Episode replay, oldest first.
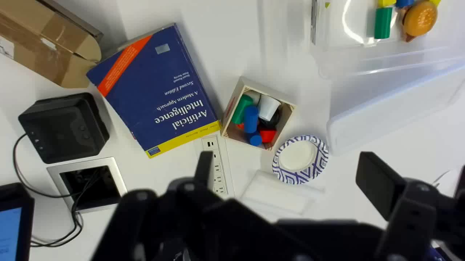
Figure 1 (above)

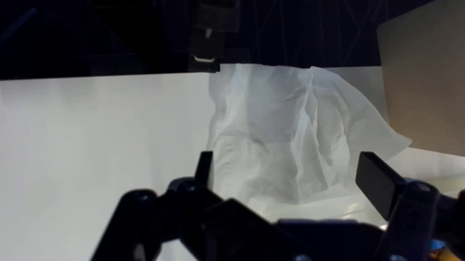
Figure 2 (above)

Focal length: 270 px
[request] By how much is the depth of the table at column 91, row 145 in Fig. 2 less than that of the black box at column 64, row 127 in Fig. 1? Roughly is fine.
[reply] 26 centimetres
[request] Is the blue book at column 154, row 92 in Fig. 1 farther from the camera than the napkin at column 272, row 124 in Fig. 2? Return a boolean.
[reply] true
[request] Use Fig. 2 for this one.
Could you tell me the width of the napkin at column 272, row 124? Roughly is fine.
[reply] approx. 21 centimetres
